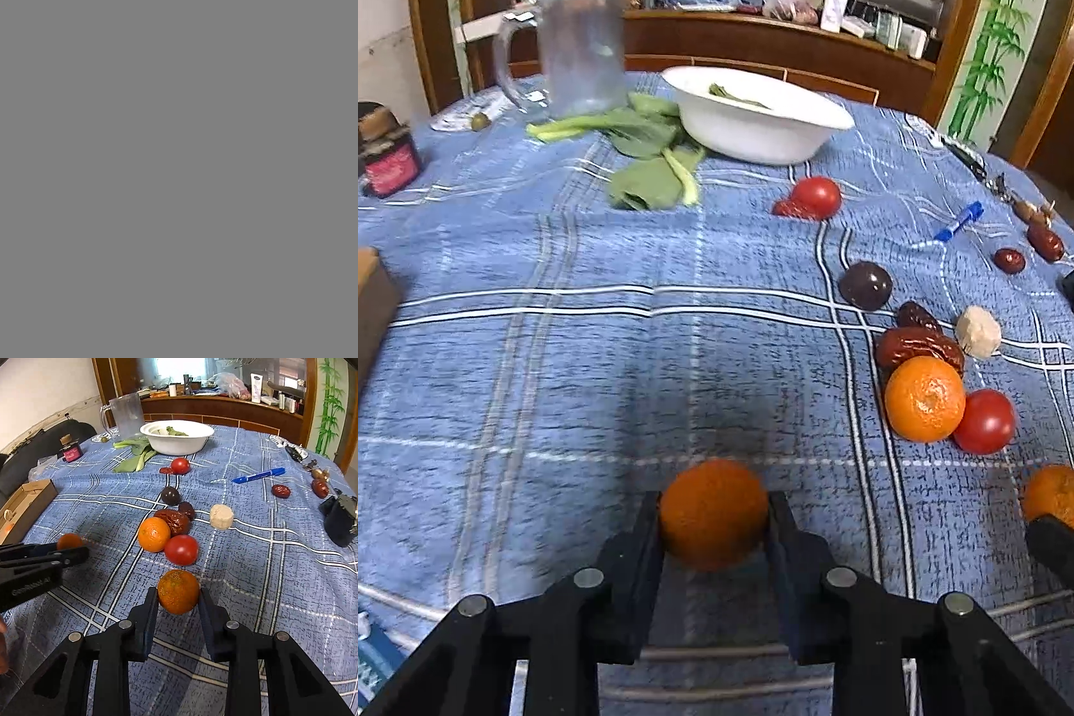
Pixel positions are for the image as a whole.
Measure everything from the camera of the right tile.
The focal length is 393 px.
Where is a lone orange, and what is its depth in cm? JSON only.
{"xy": [714, 513], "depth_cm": 9.6}
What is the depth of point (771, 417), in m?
0.156
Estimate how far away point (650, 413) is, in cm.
15.2
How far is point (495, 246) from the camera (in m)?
0.194
